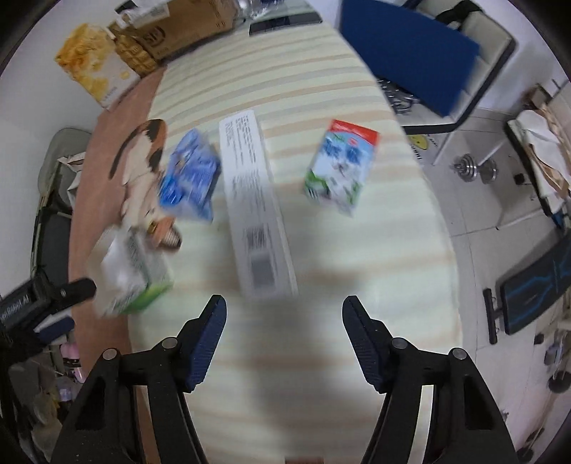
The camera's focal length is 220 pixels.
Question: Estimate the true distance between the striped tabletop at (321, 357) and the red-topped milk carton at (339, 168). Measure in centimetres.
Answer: 18.7

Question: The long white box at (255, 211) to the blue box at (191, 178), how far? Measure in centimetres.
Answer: 7.4

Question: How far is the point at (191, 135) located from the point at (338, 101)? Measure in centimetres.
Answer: 19.0

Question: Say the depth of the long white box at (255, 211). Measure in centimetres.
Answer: 20.7

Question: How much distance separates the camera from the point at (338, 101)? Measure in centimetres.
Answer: 24.1

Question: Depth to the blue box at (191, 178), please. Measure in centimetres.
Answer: 20.1

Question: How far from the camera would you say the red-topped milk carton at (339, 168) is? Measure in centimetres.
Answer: 19.6

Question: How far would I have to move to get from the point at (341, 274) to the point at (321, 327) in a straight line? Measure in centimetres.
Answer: 5.5

